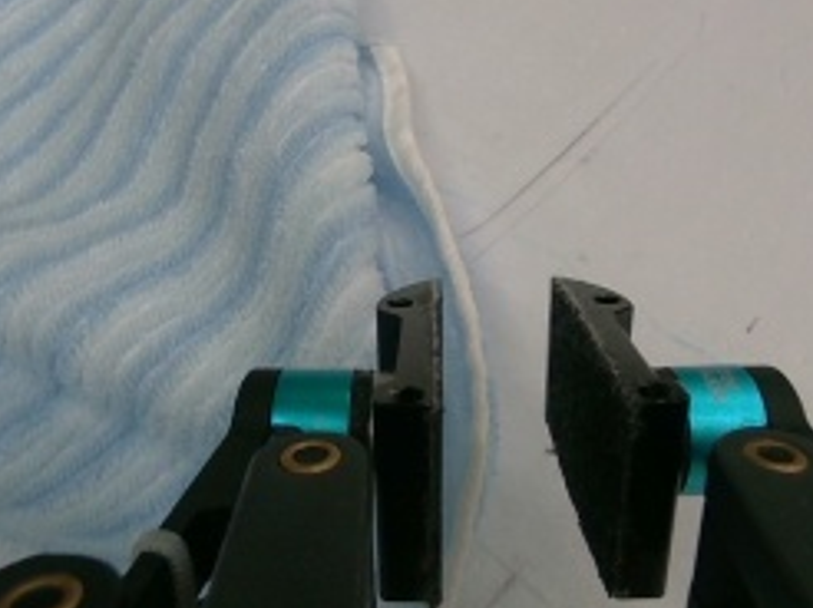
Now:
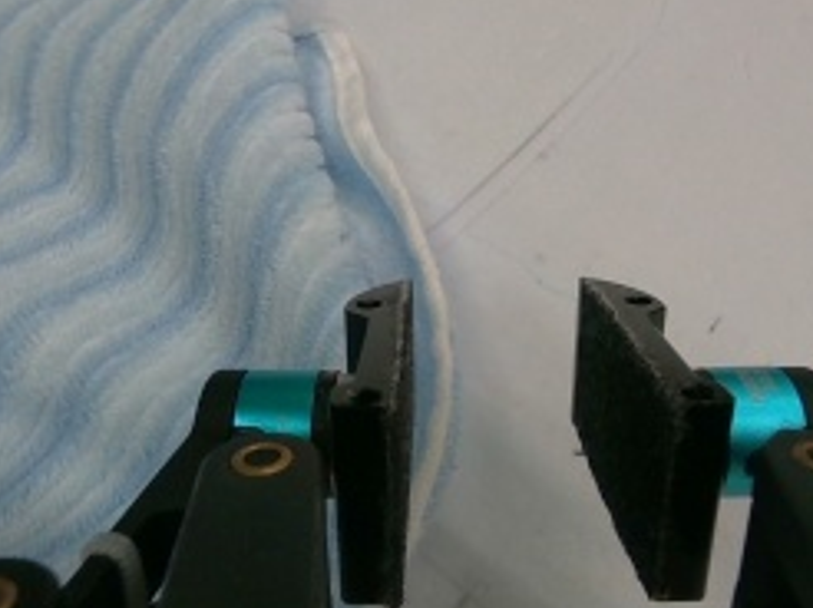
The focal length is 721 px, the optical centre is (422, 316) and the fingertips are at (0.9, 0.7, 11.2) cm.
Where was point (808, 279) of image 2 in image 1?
out of view
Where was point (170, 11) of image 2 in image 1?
[255, 22]
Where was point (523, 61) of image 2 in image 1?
[568, 68]
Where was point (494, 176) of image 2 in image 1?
[538, 179]
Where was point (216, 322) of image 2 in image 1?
[258, 321]
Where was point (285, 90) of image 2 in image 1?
[348, 97]
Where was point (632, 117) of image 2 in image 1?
[672, 124]
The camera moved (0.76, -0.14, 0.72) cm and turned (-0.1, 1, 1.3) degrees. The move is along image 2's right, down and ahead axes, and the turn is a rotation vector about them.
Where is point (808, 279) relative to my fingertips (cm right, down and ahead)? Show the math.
In image 1: out of view, so can't triangulate
Estimated depth ≈ 14.7 cm
Right of the camera = (x − centre x) × depth / focal length = (808 − 422) × 14.7 / 721 = 7.9 cm
Down from the camera = (y − centre y) × depth / focal length = (279 − 316) × 14.7 / 721 = -0.8 cm
From the fingertips = (right, down, depth) − fingertips = (7.9, -0.8, 14.7) − (0.9, 0.7, 11.2) = (7.0, -1.5, 3.5) cm
Between the fingers? no
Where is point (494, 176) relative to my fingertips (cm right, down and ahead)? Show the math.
In image 1: (538, 179)
Lens distortion: small
Corrected for the turn = (538, 179) rotated by (0.1, -1, -1.3) degrees = (522, 176)
Parallax in x = 522 − 494 = 28 px
Pixels from centre = 522 − 422 = 100 px
Depth = (focal length × move right − pixels from centre × move ahead) / parallax = (721 × 0.76 − 100 × 0.72) / 28 = (547.96 − 72) / 28 = 475.96 / 28 = 17.0 cm
Right of the camera = (x − centre x) × depth / focal length = (494 − 422) × 17.0 / 721 = 1.7 cm
Down from the camera = (y − centre y) × depth / focal length = (176 − 316) × 17.0 / 721 = -3.3 cm
From the fingertips = (right, down, depth) − fingertips = (1.7, -3.3, 17.0) − (0.9, 0.7, 11.2) = (0.8, -4.0, 5.8) cm
Between the fingers? no
